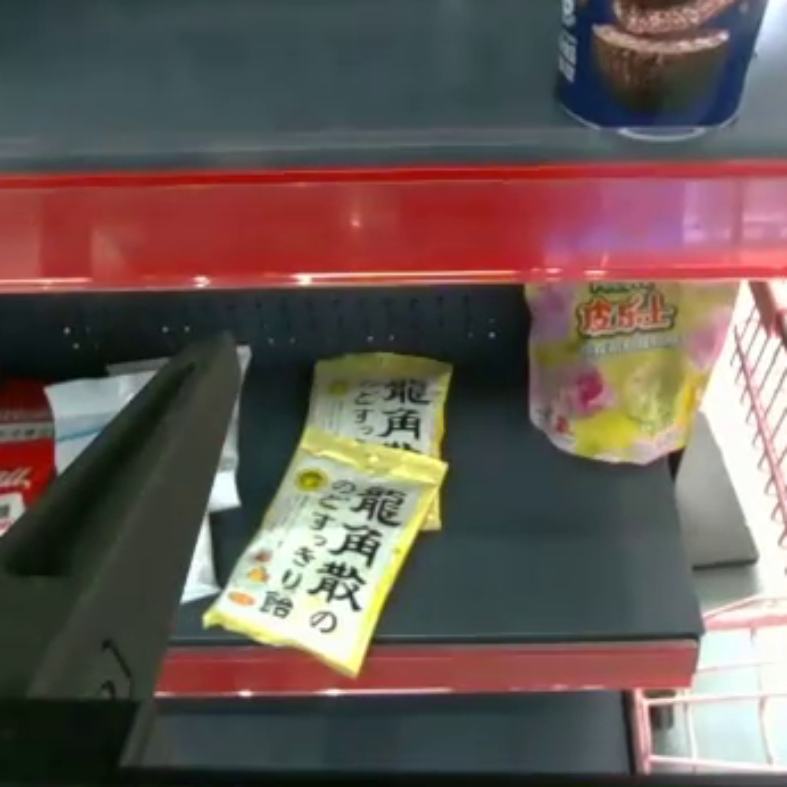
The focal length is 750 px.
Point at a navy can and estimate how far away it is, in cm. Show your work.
Pixel: (660, 30)
Endpoints: (560, 55), (751, 55)
Size in the image = 751 − 560 = 191 px
Physical size ≈ 6.0 cm
Distance from the camera = focal length × physical size / size in the image = 750 × 6.0 / 191 = 23.6 cm
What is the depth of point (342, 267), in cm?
25.7
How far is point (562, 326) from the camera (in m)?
0.63
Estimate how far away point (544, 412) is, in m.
0.69
